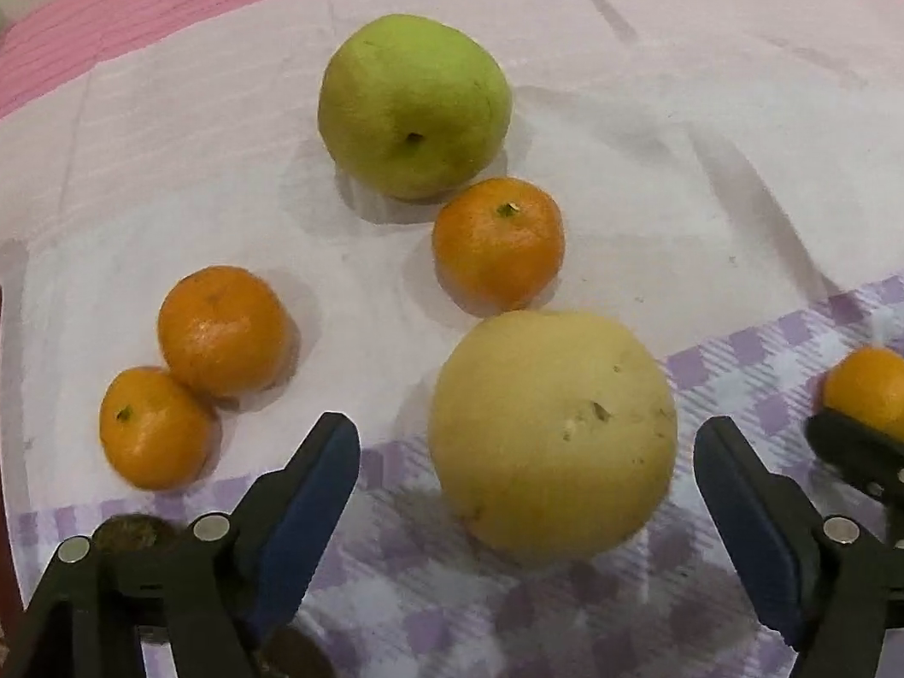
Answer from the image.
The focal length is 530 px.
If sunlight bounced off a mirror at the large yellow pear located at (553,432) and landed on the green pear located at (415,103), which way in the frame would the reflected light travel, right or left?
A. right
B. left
B

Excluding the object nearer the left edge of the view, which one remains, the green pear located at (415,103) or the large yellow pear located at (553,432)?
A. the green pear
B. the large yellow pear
B

